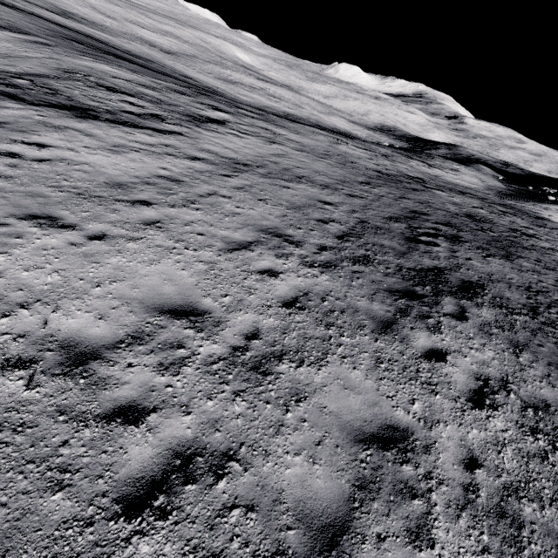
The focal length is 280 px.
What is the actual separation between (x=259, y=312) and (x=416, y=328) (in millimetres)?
3719

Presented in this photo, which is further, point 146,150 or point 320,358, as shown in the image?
point 146,150

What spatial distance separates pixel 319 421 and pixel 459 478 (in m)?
2.26

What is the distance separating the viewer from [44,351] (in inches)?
163

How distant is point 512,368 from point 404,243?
17.3 ft

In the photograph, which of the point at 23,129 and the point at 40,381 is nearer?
the point at 40,381

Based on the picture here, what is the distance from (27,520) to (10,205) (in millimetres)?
6265

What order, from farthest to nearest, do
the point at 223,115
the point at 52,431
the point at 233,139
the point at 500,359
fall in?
the point at 223,115, the point at 233,139, the point at 500,359, the point at 52,431

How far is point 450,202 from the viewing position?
17.2 m

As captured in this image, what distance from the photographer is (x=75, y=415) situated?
3.67m

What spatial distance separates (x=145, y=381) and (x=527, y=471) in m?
6.31

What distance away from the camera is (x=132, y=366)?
434 centimetres

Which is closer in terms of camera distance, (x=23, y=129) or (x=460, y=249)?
(x=23, y=129)

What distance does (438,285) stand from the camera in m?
8.32

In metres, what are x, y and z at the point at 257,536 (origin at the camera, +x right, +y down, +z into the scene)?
(-0.25, 2.96, 3.20)

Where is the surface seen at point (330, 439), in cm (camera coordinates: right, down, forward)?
(78, 245, 425)

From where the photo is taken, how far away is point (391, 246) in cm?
984

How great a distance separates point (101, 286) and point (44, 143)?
679 centimetres

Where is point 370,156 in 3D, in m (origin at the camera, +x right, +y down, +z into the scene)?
(7.74, -10.41, 23.70)

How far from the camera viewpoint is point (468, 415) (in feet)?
16.7

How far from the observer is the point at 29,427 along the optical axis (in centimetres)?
345

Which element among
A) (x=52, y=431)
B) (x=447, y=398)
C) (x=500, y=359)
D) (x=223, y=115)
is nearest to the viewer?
(x=52, y=431)

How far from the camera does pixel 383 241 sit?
999cm
